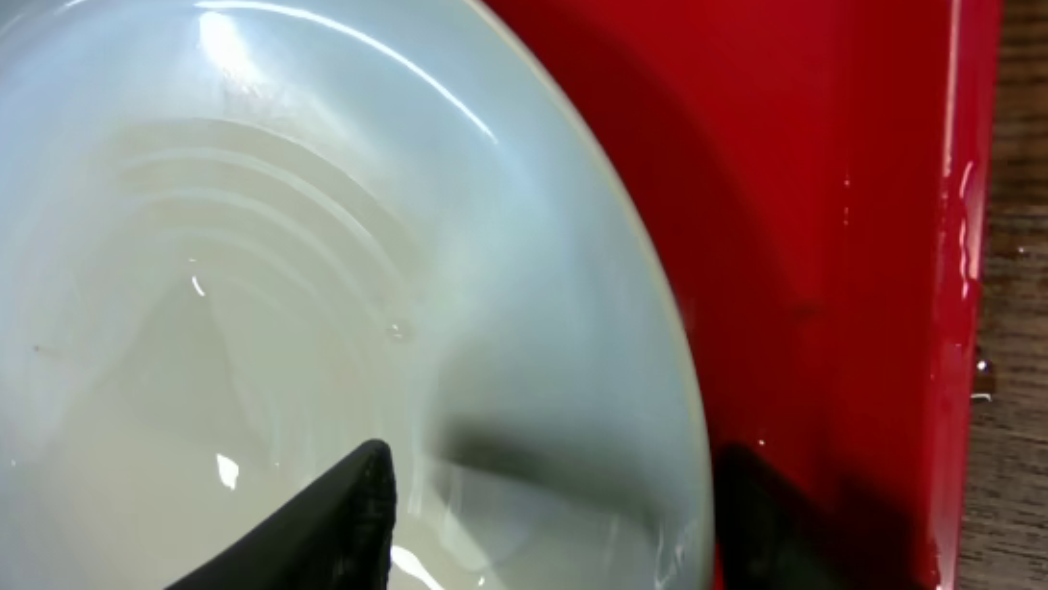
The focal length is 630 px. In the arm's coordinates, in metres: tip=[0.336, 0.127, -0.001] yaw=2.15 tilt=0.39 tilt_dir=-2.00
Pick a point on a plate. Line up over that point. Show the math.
Plate: pixel (299, 246)
Spot straight below the gripper: (560, 458)
Offset right in the picture ≈ -0.047 m
Offset up in the picture ≈ 0.033 m
Picture right, in the arm's axes = (cos(yaw), sin(yaw)) = (cos(2.15), sin(2.15)) = (-0.547, 0.837)
Picture up, in the arm's axes = (-sin(yaw), cos(yaw)) = (-0.837, -0.547)
Move = offset right × picture right + offset up × picture up = -0.047 × (-0.547, 0.837) + 0.033 × (-0.837, -0.547) = (-0.002, -0.057) m
Target = tip + move = (0.336, 0.127) + (-0.002, -0.057) = (0.334, 0.070) m
Distance to move = √((-0.002)² + (-0.057)²) = 0.057 m
Lined up to begin with (within 0.02 m)? 0.057 ≥ 0.02, so no
